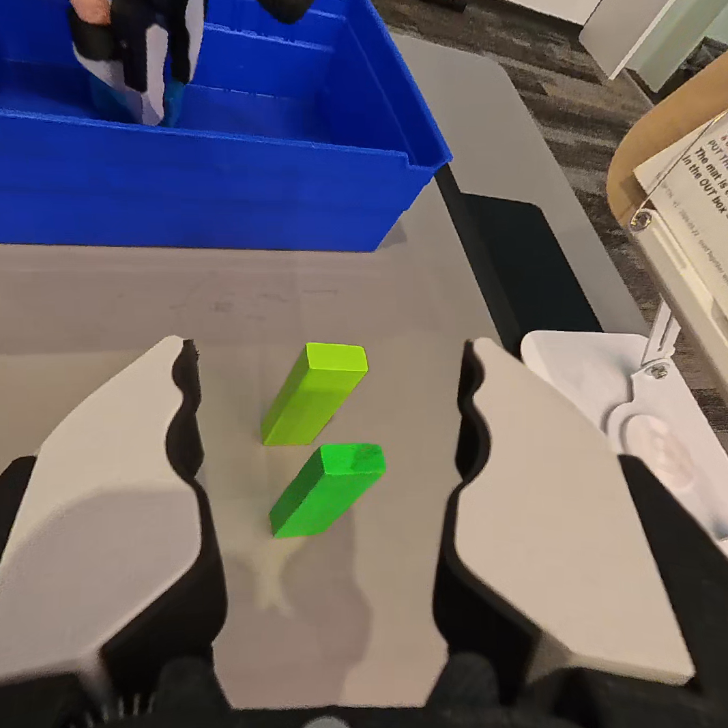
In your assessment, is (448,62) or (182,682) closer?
(182,682)

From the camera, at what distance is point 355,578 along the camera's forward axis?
0.972 feet

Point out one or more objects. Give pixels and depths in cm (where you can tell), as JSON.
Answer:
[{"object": "bin", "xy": [177, 183], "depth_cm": 31.5}, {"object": "white stand", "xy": [659, 452]}]

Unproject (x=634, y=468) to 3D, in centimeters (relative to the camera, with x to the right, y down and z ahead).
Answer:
(4.3, 1.7, 9.0)

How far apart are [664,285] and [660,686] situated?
29.7 centimetres

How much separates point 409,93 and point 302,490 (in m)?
0.297

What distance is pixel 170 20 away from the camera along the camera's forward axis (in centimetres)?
36.7

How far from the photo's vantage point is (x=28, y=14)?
0.387m

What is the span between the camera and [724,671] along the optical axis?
2.44 inches

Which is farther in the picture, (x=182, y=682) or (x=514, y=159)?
(x=514, y=159)

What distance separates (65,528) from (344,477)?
0.159 m

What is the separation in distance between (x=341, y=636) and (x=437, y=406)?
163 millimetres

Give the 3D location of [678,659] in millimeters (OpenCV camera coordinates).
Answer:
(35, 33, 63)

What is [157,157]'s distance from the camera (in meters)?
0.294

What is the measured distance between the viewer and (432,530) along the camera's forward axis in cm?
33.0

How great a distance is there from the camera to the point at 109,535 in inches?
2.92

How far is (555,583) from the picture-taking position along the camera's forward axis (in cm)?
7.1
